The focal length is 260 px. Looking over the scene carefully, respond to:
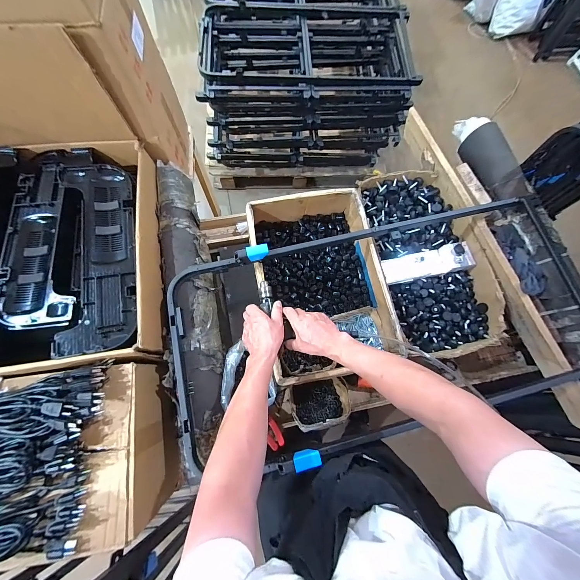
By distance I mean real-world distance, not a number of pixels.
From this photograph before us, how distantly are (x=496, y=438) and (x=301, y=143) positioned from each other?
163.8 centimetres

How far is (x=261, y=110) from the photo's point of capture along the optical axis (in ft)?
4.49

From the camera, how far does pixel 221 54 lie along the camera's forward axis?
151.0 cm

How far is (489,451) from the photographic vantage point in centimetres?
31.4

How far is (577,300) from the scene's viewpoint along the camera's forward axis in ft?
2.26

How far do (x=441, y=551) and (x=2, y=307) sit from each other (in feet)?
2.88

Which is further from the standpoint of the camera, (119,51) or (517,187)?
(517,187)

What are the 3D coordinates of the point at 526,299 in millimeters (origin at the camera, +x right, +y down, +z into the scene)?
(653, 26, 726)

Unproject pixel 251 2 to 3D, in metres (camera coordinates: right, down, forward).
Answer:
(-0.199, -1.472, 1.346)

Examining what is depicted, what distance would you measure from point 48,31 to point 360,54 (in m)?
1.75

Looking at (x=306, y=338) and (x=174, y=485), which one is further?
(x=174, y=485)

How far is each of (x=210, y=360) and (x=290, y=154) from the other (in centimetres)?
142.0

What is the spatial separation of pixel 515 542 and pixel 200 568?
31.8 cm

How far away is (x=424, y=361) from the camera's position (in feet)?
2.19

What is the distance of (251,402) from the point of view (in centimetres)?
47.8

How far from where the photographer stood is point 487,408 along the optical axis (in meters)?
0.37

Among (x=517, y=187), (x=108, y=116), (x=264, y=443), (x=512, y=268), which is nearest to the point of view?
(x=264, y=443)

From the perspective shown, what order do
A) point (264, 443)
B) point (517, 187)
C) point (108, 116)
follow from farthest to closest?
point (517, 187), point (108, 116), point (264, 443)

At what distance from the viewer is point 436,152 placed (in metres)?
0.87

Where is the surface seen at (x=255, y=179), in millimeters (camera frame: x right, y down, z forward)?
(-225, -724, 1726)

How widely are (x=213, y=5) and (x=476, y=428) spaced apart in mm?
2058

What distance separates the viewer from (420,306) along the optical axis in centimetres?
80.8

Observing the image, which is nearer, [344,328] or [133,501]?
[133,501]
